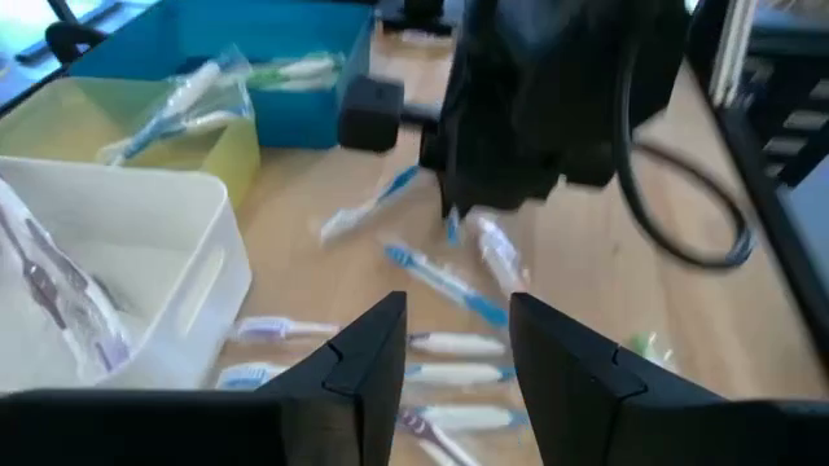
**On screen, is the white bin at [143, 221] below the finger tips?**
No

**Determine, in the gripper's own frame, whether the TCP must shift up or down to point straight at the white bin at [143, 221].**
Down

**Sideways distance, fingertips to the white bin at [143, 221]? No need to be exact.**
Left 21 centimeters

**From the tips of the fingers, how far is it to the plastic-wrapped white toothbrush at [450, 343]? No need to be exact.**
17 centimeters

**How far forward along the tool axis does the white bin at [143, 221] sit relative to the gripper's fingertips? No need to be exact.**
18 centimeters

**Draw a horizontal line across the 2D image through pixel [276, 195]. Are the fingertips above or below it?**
Below

